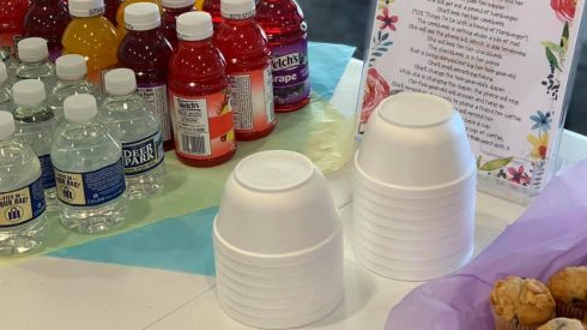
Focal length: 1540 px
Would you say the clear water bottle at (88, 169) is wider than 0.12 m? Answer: No.
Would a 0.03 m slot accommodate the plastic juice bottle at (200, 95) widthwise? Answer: No.
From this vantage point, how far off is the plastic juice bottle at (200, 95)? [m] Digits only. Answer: 1.44
